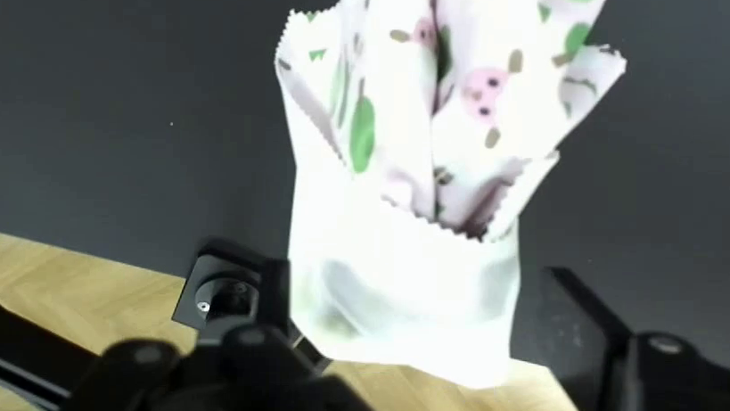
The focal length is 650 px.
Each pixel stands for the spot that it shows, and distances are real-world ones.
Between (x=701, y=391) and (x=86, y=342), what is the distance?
5.463 feet

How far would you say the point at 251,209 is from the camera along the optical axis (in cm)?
45.7

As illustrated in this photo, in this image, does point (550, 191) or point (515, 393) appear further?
point (515, 393)

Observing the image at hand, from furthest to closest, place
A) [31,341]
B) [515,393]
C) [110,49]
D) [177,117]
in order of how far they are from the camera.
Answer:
[515,393] → [177,117] → [110,49] → [31,341]

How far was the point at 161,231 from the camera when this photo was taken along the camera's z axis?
1.539 ft

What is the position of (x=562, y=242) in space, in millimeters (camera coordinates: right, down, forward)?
(136, 26, 469)

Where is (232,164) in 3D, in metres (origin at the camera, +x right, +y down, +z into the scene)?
(-0.090, -0.028, 0.438)

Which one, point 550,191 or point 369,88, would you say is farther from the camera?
point 550,191

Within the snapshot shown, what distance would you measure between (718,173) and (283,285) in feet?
1.239

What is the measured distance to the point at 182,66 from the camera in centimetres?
39.9

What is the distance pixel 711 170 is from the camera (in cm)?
43.6

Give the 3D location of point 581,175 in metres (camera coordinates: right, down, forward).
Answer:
(0.138, -0.019, 0.439)

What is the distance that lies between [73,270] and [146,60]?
47.51 inches

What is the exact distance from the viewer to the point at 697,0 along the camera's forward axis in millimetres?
378

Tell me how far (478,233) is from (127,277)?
143.4 centimetres

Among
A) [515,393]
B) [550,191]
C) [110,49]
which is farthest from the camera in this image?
[515,393]

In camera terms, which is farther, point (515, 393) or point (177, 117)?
point (515, 393)

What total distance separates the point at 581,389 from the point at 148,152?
0.353m

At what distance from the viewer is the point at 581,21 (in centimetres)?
15.3

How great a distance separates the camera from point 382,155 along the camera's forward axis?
0.149 meters

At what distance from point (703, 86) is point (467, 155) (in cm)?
31.3

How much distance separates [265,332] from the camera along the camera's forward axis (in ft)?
0.403

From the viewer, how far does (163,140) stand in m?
0.428
